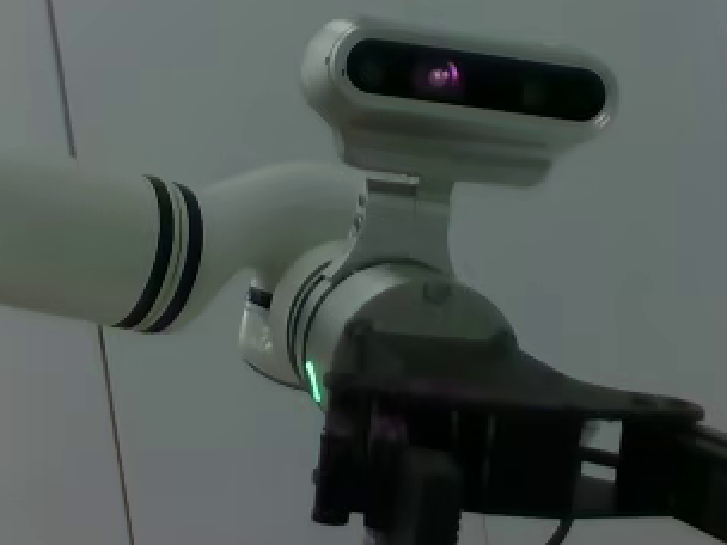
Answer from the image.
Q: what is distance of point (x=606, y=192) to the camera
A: approx. 1.52 metres
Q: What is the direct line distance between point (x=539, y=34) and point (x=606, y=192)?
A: approx. 0.18 metres
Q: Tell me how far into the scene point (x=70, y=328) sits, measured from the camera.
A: approx. 1.58 metres
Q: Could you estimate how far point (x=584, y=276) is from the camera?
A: approx. 1.53 metres
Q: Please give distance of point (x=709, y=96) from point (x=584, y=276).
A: approx. 0.23 metres
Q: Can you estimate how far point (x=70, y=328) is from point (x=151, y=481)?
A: approx. 0.19 metres
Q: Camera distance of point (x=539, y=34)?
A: approx. 1.52 metres
